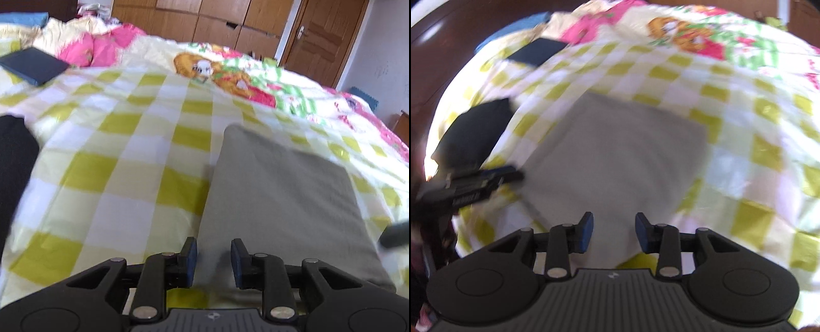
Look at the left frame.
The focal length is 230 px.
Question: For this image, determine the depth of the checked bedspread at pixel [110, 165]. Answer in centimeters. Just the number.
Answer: 25.0

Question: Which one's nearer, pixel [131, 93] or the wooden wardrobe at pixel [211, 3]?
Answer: pixel [131, 93]

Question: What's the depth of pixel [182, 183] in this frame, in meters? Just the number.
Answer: 0.256

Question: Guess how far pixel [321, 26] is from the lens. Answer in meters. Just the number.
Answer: 2.272

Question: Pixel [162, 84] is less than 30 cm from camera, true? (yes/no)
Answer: no

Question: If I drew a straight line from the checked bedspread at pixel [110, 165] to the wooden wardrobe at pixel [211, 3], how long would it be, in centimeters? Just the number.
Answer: 217.4

